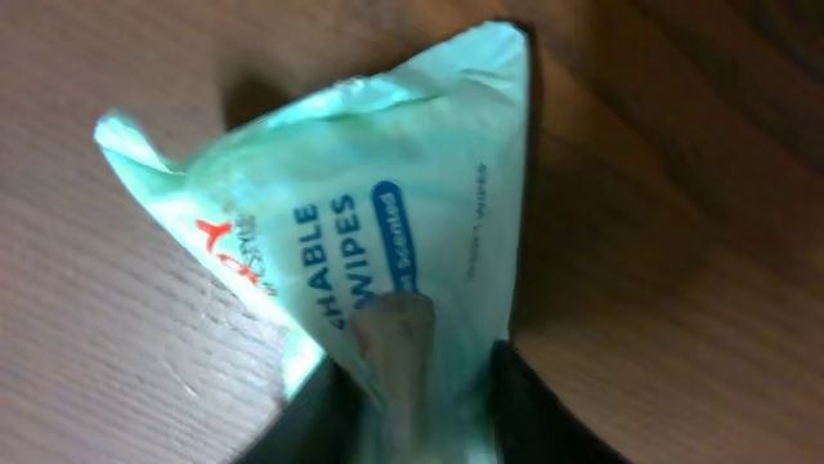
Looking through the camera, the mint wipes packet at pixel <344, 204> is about seven centimetres away.
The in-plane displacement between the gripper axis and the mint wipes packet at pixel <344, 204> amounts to one centimetre to the left and five centimetres up.
